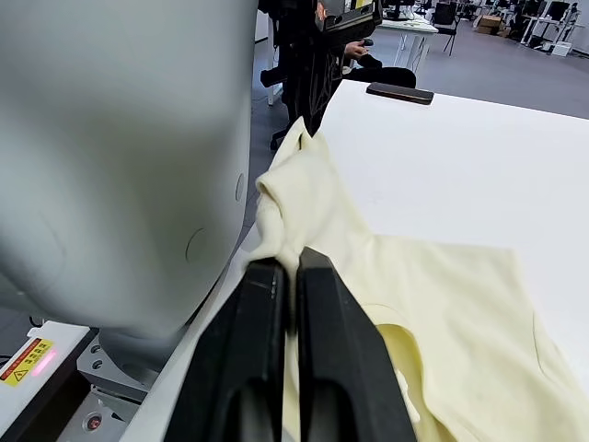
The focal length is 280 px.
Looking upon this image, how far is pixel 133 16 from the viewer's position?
0.087m

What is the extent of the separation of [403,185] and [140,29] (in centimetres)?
36.0

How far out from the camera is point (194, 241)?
163 mm

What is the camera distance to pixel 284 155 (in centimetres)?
12.1

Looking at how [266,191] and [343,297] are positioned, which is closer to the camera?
[343,297]

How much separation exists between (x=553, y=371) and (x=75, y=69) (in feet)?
1.019

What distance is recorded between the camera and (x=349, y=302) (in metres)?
0.068

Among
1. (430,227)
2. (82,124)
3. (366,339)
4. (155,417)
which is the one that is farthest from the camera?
(430,227)

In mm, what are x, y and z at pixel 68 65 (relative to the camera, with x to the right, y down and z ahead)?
(-61, -47, 75)

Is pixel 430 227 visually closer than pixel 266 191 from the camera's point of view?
No

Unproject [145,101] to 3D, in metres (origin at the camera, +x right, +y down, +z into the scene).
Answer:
(-0.052, -0.048, 0.100)

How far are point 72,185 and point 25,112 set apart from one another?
23mm

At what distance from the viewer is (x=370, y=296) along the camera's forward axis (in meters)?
0.235

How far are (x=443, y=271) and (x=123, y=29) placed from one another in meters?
0.277

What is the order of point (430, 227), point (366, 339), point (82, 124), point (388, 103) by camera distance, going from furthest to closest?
point (388, 103), point (430, 227), point (82, 124), point (366, 339)

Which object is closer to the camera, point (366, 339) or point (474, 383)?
point (366, 339)

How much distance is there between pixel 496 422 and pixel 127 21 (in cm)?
27.1

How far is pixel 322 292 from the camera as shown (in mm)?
68

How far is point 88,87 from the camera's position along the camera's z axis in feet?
0.269

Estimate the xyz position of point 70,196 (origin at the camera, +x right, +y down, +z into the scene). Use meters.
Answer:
(-0.070, -0.013, 0.088)

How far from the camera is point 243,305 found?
6.5 centimetres

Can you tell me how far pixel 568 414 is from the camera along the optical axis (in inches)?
6.90

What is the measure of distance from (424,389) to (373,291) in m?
0.079
